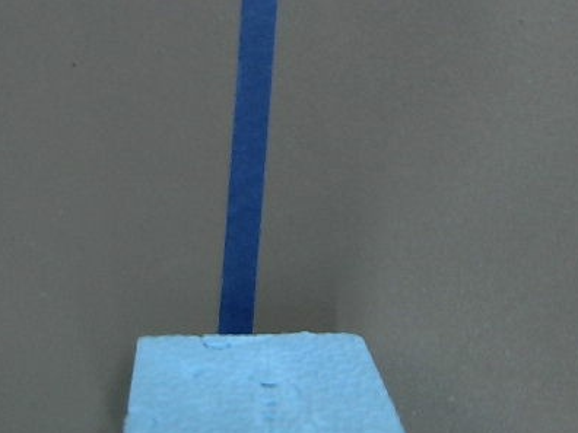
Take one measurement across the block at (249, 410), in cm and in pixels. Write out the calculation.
Physical size ~ 5.3 cm
Opposite edges: (129, 410), (394, 410)
Size in pixels = 394 - 129 = 265 px
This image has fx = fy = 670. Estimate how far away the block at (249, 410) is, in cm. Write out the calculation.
Depth = focal length * physical size / size in pixels = 670 * 5.3 / 265 = 13.4 cm
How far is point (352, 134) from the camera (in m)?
0.189
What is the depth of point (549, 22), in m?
0.183
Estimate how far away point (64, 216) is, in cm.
19.7
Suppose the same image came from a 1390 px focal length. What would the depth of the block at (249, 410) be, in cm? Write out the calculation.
Depth = focal length * physical size / size in pixels = 1390 * 5.3 / 265 = 27.8 cm
